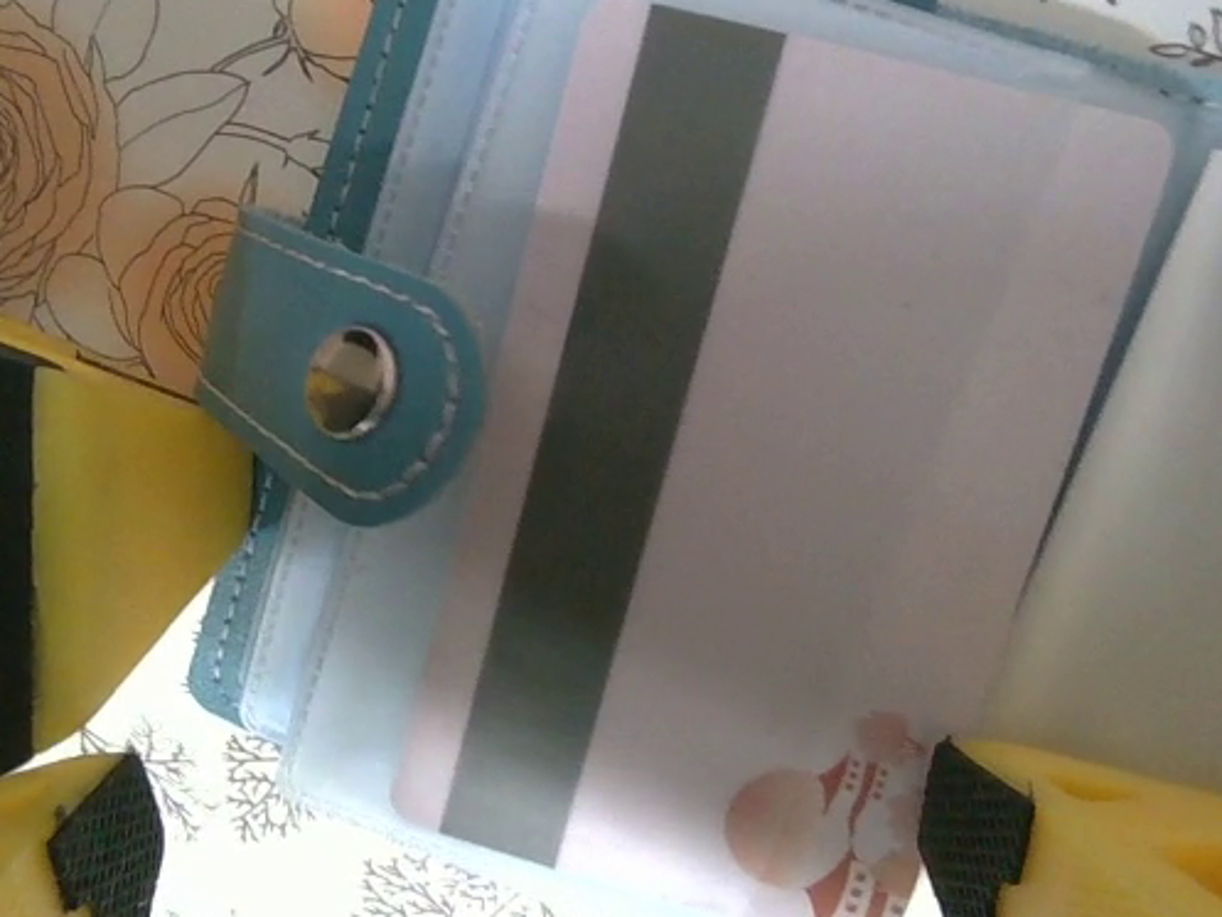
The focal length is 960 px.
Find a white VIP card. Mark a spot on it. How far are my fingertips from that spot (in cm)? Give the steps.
Where the fingertips would meet: pixel (543, 792), depth ≈ 9.3 cm
White VIP card: pixel (827, 274), depth ≈ 8.6 cm
Ahead = object depth - fingertip depth = 8.6 - 9.3 = -0.7 cm
Right of the fingertips ≈ 2.5 cm
Down from the fingertips ≈ -4.9 cm
Straight-line distance = sqrt(ahead^2 + right^2 + down^2) = sqrt((-0.7)^2 + 2.5^2 + (-4.9)^2) = 5.5 cm
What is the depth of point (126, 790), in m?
0.087
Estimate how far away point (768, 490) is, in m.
0.089
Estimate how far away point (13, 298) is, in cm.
12.9
